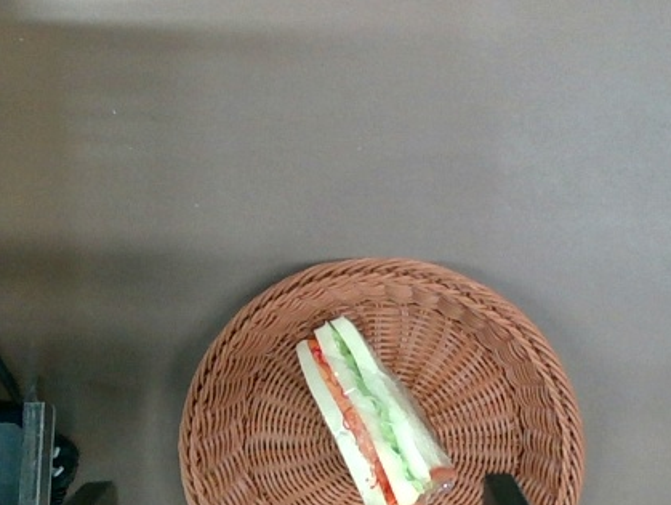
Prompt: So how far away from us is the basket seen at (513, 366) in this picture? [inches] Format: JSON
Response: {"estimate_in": 17.8}

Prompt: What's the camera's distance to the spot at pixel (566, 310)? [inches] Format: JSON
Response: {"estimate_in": 18.5}

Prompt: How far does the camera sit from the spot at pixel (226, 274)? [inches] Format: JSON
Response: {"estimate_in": 19.6}

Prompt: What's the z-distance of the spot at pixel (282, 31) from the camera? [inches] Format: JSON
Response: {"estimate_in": 18.8}

